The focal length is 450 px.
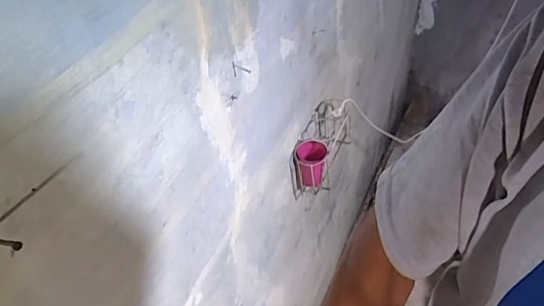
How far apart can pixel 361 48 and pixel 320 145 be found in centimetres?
46.7

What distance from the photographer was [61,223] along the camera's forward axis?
18.72 inches

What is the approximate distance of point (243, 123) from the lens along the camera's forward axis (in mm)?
836

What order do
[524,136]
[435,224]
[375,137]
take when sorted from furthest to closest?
[375,137] > [435,224] > [524,136]

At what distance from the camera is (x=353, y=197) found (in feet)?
6.663

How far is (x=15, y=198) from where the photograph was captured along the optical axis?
0.422 metres

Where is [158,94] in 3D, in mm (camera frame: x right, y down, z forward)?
(-149, -77, 592)

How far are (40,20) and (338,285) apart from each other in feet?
1.178

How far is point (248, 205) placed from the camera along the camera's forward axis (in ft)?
3.157

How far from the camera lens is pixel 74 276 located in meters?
0.523

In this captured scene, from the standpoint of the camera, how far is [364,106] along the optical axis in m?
1.743

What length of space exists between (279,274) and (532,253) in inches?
42.49

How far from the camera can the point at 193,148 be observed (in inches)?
27.45

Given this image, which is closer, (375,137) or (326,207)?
(326,207)

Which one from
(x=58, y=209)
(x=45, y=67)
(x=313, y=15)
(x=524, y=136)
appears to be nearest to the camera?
(x=524, y=136)

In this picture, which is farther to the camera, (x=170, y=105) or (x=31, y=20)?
(x=170, y=105)

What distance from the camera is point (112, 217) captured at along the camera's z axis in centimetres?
55.5

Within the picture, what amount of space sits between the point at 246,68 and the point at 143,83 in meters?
0.243

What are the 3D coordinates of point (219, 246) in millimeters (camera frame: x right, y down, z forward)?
(-103, 183, 878)

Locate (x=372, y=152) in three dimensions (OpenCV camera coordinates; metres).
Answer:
(0.488, -0.001, 2.187)

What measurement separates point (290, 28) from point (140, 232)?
1.707 feet

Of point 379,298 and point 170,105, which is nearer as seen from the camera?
point 379,298

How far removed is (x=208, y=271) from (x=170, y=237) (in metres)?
0.188
